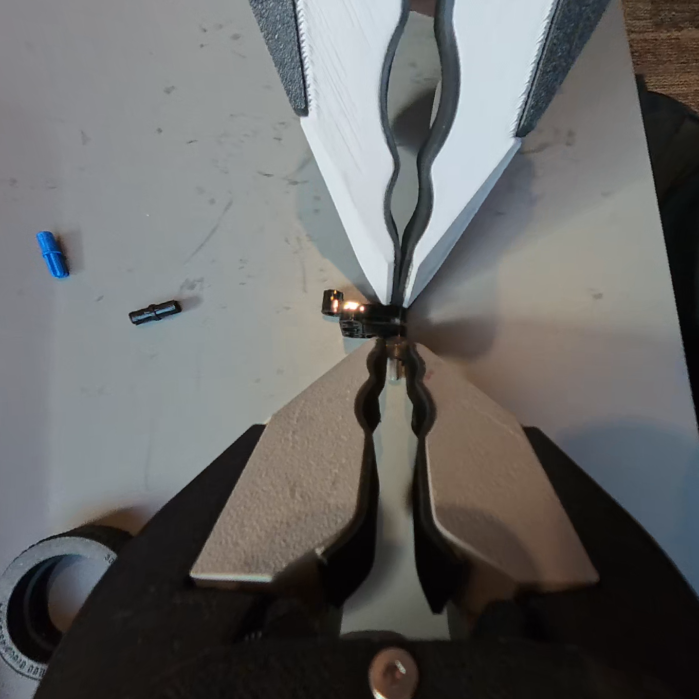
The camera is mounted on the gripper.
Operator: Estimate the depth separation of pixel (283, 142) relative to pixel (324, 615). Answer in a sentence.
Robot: Pixel (283, 142) is farther by 10.4 centimetres.
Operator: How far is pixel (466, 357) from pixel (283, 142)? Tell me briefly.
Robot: roughly 11.0 centimetres
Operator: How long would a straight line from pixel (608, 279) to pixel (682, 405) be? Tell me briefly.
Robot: 5.6 centimetres or so.
